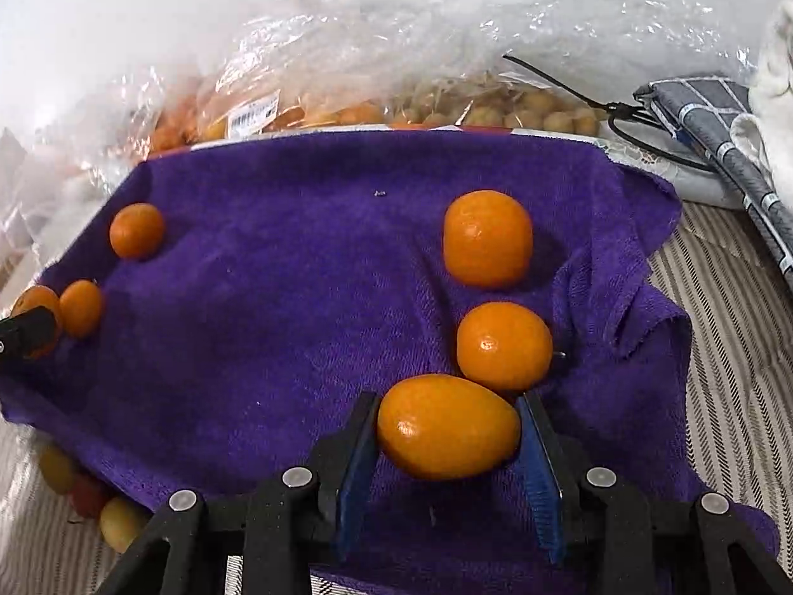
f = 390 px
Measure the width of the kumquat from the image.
Roughly 4 cm

